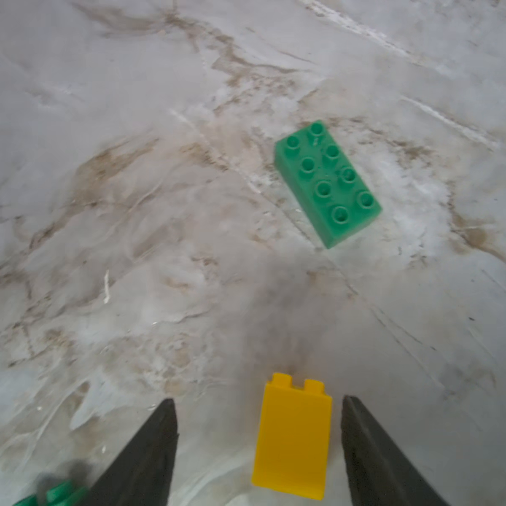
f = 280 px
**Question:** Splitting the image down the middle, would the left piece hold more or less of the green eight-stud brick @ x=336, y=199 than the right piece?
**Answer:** less

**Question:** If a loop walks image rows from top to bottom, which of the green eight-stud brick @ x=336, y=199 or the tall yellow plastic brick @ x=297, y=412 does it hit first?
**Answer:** the green eight-stud brick

